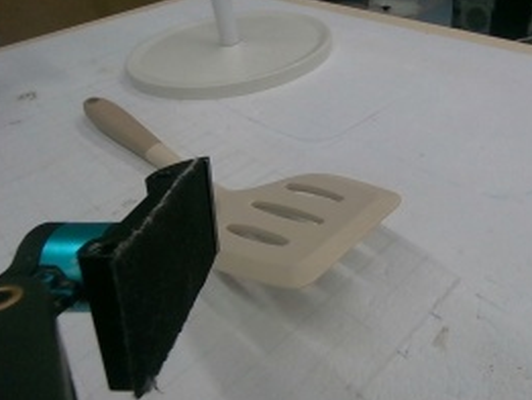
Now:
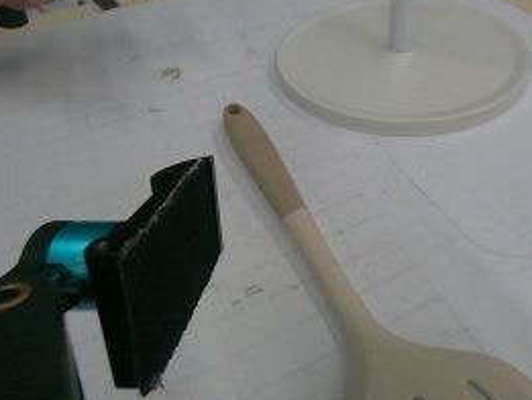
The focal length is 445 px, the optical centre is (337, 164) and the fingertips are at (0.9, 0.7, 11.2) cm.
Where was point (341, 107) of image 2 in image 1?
[187, 84]
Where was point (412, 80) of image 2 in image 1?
[242, 60]
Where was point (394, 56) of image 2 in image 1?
[226, 48]
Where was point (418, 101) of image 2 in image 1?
[248, 69]
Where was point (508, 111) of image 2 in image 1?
[319, 66]
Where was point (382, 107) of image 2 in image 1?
[219, 78]
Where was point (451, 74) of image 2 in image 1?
[272, 51]
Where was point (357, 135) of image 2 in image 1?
[203, 102]
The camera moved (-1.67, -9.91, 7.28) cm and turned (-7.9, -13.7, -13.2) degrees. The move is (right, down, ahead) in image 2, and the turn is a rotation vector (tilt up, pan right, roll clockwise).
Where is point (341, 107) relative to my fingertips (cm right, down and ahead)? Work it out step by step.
Match in image 1: (187, 84)
Lens distortion: small
Corrected for the turn = (187, 84) rotated by (7.9, 13.7, 13.2) degrees = (323, 4)
Parallax in y = 4 - 107 = -103 px
Pixels from centre = 4 - 164 = -160 px
Depth = (focal length × move down - pixels from centre × move ahead) / parallax = (445 × (-9.91) - (-160) × 7.28) / (-103) = (-4409.95 - (-1164.8)) / (-103) = -3245.15 / (-103) = 31.5 cm
Right of the camera = (x - centre x) × depth / focal length = (341 - 337) × 31.5 / 445 = 0.3 cm
Down from the camera = (y - centre y) × depth / focal length = (107 - 164) × 31.5 / 445 = -4.0 cm
Offset = (right, down, depth) - fingertips = (0.3, -4.0, 31.5) - (0.9, 0.7, 11.2) = (-0.6, -4.7, 20.3) cm
Would closing now pinch that exact spot? no
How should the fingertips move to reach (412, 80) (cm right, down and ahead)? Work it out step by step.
Match in image 1: (242, 60)
Lens distortion: small
Corrected for the turn = (242, 60) rotated by (7.9, 13.7, 13.2) degrees = (381, -12)
Parallax in y = -12 - 80 = -92 px
Pixels from centre = -12 - 164 = -176 px
Depth = (focal length × move down - pixels from centre × move ahead) / parallax = (445 × (-9.91) - (-176) × 7.28) / (-92) = (-4409.95 - (-1281.28)) / (-92) = -3128.67 / (-92) = 34.0 cm
Right of the camera = (x - centre x) × depth / focal length = (412 - 337) × 34.0 / 445 = 5.7 cm
Down from the camera = (y - centre y) × depth / focal length = (80 - 164) × 34.0 / 445 = -6.4 cm
Offset = (right, down, depth) - fingertips = (5.7, -6.4, 34.0) - (0.9, 0.7, 11.2) = (4.8, -7.1, 22.8) cm
Would closing now pinch that exact spot? no
